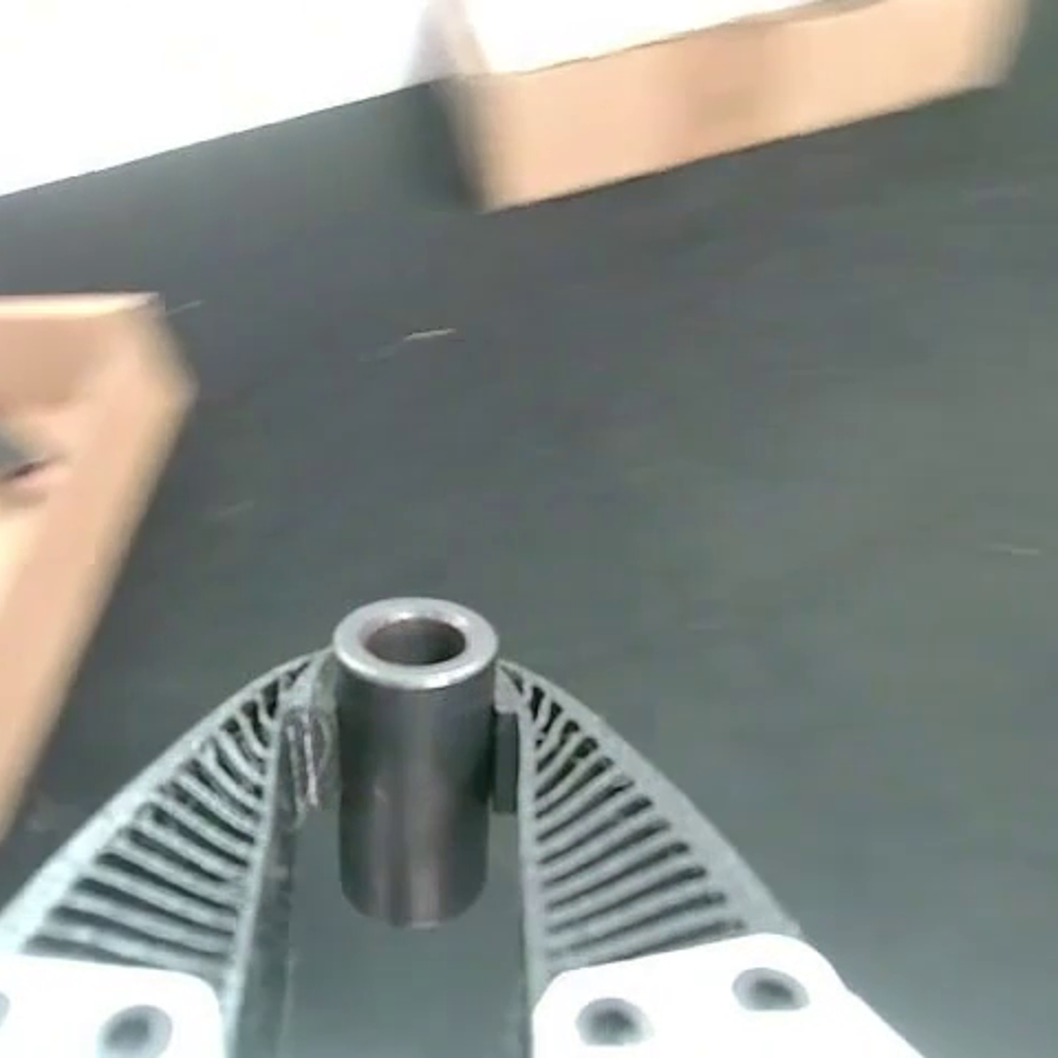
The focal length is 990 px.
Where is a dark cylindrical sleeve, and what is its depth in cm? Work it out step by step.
Pixel: (411, 770)
Opposite edges: (414, 598), (414, 926)
Size in the image = 926 - 598 = 328 px
Actual size ≈ 4.2 cm
Depth = focal length × actual size / size in the image = 990 × 4.2 / 328 = 12.7 cm
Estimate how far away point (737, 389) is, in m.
0.325
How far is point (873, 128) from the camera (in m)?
0.412
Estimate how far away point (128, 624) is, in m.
0.294
